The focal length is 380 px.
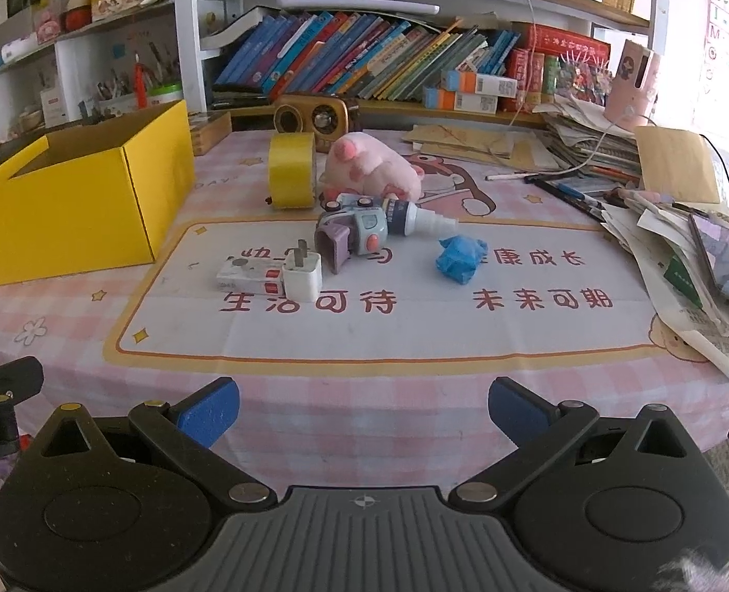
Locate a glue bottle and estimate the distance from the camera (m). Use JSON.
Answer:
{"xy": [422, 218], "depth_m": 0.353}

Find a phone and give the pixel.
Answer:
[728, 260]

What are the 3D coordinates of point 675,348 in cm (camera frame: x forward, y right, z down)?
(25.0, 26.5, 4.6)

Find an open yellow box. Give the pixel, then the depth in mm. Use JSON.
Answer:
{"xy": [70, 202], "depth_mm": 269}

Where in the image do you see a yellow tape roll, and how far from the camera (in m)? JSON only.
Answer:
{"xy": [290, 177], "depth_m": 0.360}

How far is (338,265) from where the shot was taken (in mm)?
315

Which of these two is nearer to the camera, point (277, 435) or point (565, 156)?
point (277, 435)

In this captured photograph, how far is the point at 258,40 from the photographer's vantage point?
638 millimetres

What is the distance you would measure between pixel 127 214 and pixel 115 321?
96 millimetres

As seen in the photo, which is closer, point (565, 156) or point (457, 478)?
point (457, 478)

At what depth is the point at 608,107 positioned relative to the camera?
53.0 centimetres

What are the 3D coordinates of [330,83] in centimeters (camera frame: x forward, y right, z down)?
(69.8, -6.9, -42.9)

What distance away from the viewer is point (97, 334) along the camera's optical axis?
0.256 m

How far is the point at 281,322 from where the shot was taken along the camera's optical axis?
10.82 inches

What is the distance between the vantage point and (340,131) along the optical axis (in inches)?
20.51

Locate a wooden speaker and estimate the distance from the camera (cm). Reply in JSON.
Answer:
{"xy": [314, 115], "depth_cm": 52.2}

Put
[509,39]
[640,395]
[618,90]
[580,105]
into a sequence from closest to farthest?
[640,395] → [618,90] → [580,105] → [509,39]

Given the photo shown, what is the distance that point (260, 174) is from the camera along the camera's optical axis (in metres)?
0.493

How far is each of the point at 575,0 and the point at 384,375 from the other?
2.478 ft

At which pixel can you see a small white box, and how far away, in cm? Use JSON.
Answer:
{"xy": [247, 278], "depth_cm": 29.2}

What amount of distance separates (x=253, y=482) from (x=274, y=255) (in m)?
0.296

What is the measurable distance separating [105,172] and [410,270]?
27.7cm

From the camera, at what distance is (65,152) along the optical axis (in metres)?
0.405
